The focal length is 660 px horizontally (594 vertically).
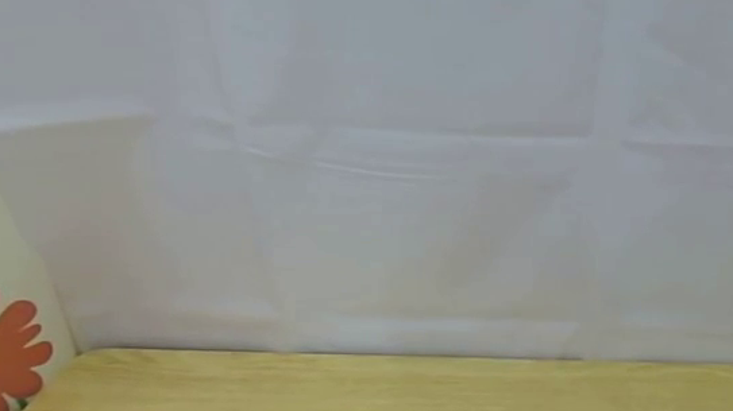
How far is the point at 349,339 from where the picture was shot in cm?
71.2

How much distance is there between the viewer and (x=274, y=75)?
24.03 inches

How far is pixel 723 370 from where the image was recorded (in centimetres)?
62.4

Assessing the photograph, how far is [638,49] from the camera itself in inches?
20.70

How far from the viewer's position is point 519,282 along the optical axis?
642 millimetres

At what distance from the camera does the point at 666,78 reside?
53.0 centimetres

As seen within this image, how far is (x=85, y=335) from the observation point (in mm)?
783

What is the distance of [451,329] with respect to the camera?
0.682m

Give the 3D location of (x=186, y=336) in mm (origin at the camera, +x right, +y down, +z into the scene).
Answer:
(-179, 153, 763)

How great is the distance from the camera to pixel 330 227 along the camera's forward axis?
0.657m
